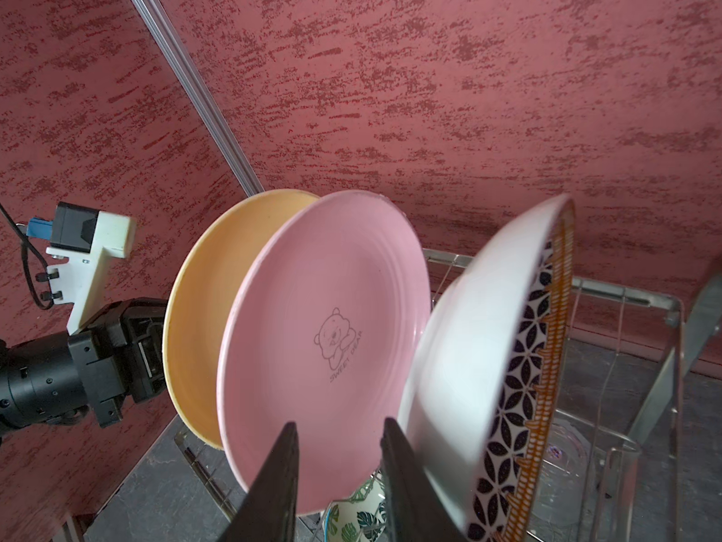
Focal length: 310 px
gripper needs to line up with the tan-yellow plate at [221, 256]. which way should it move sideways, left or right?
=> Left.
Along the horizontal axis of the image, is the tan-yellow plate at [221, 256] left or right of the pink plate at [330, 307]?
=> Left.
Quick check: if the gripper pushes 30 cm straight ahead, do the fingertips stop short of the tan-yellow plate at [221, 256]? (Y/N)
=> N.
